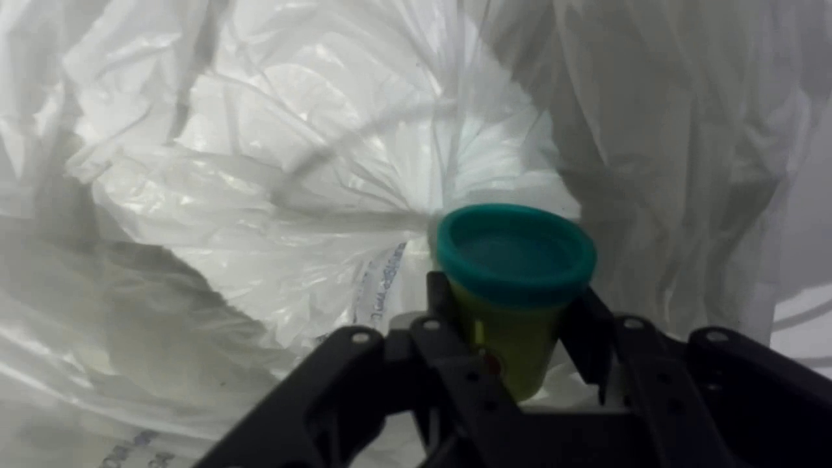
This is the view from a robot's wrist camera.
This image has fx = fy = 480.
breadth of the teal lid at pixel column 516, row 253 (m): 0.048
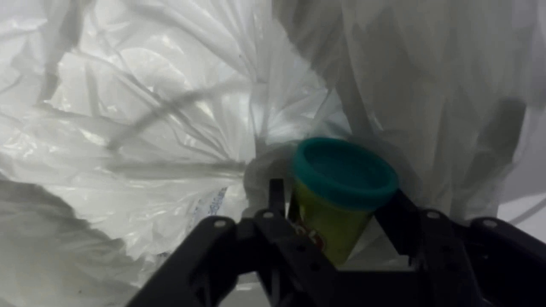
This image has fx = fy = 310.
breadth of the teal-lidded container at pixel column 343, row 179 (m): 0.043
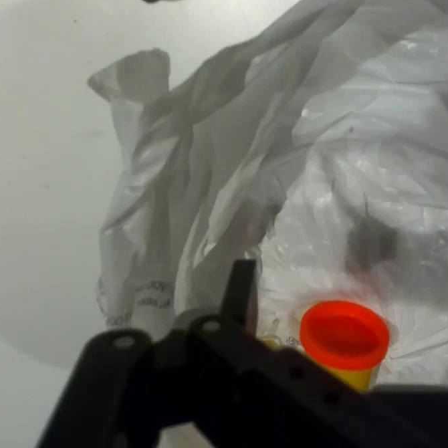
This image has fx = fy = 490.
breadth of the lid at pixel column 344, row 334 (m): 0.051
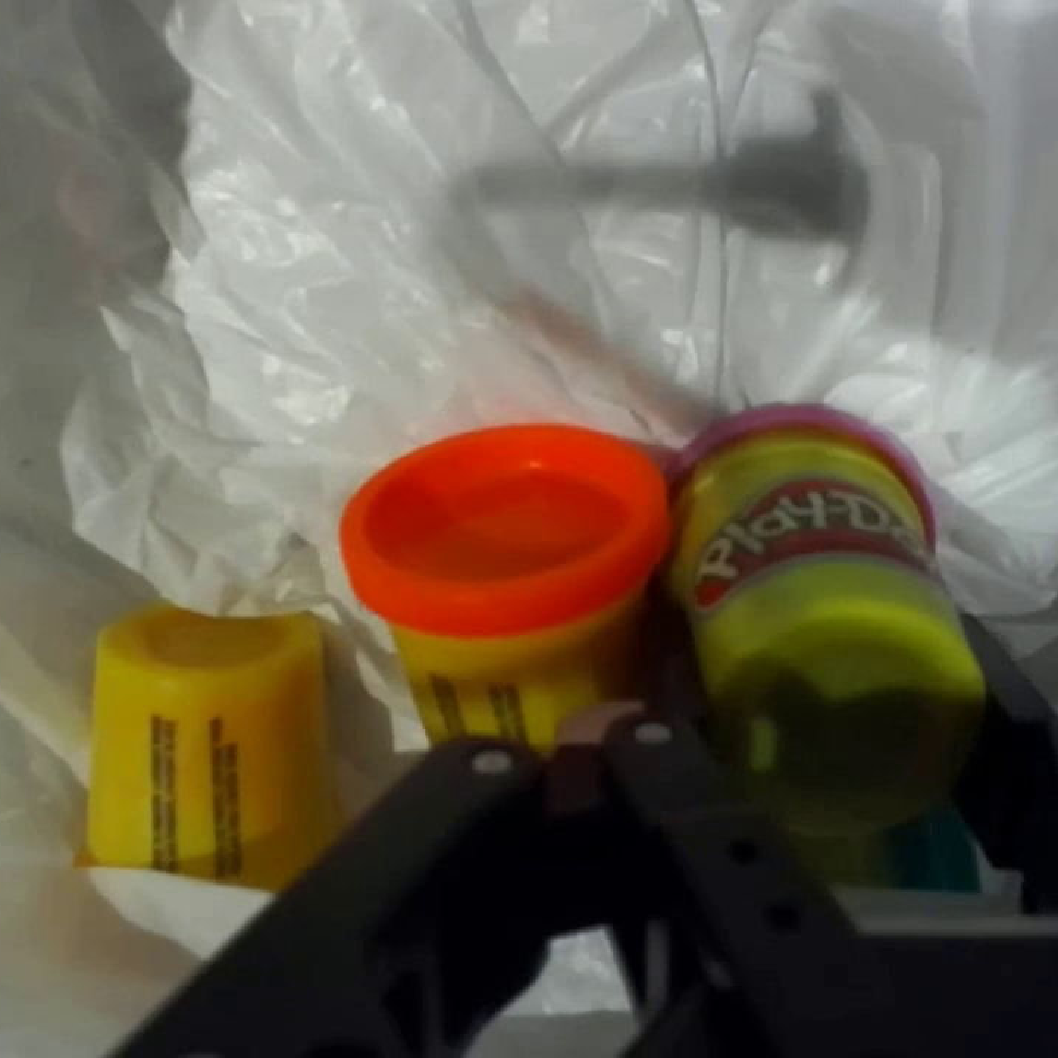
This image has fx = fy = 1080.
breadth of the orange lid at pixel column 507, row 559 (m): 0.049
